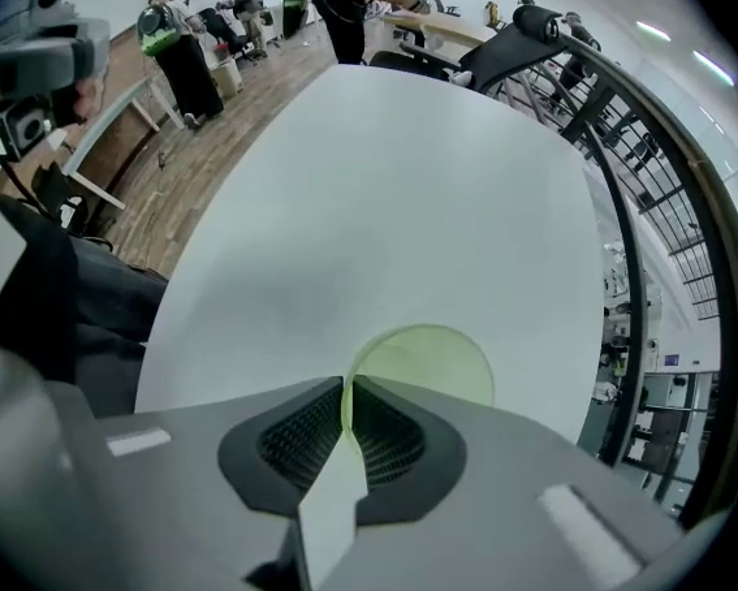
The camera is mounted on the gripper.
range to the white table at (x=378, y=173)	8.8 in.
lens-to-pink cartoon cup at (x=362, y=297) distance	Pink cartoon cup not found.
